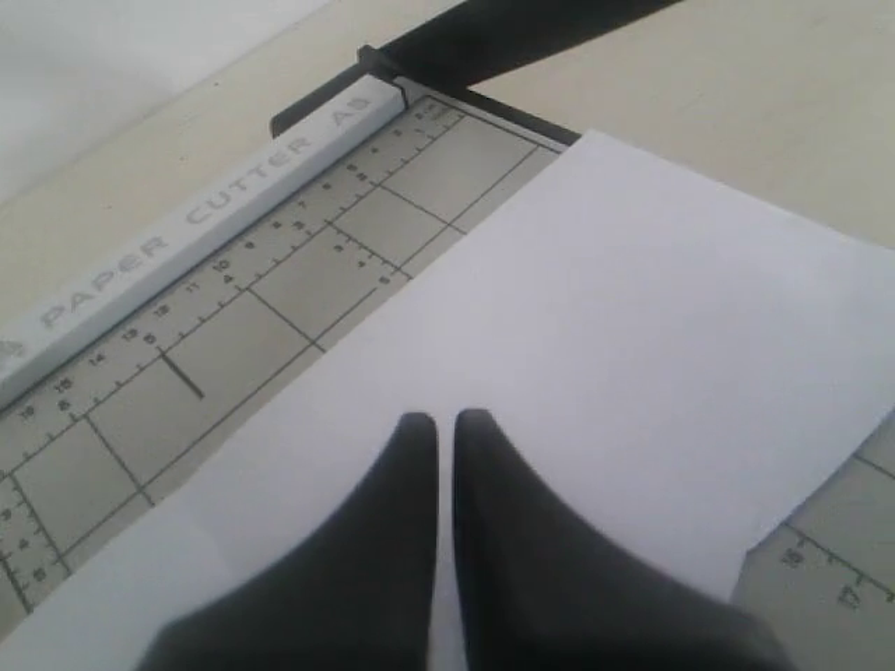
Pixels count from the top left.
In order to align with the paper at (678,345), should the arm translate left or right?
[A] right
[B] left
A

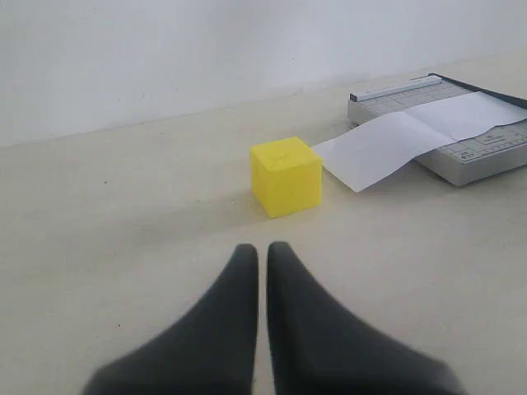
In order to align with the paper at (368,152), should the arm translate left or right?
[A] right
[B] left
A

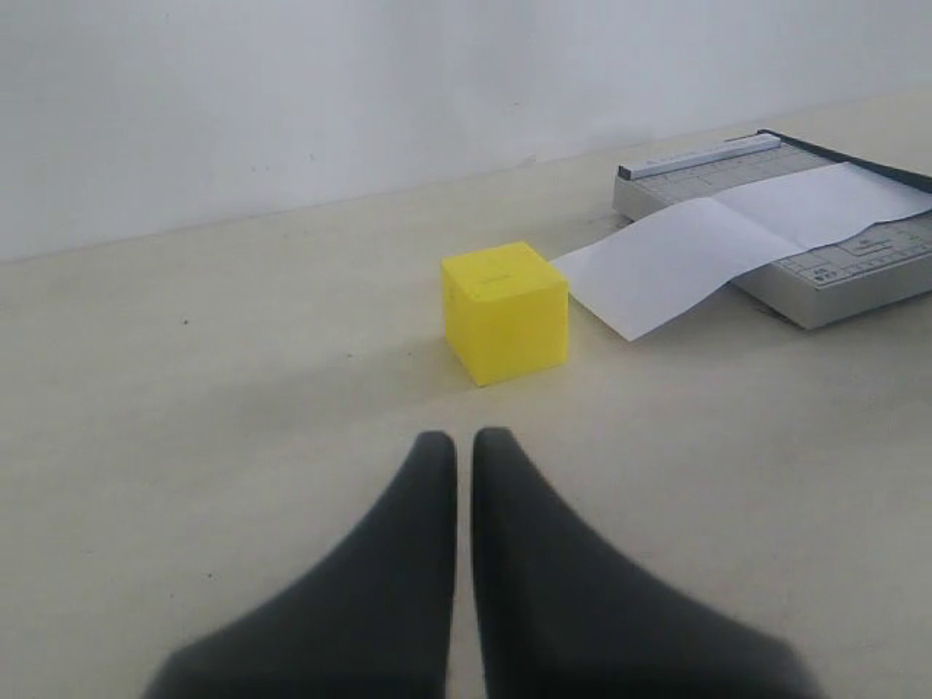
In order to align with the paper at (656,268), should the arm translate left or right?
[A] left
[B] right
B

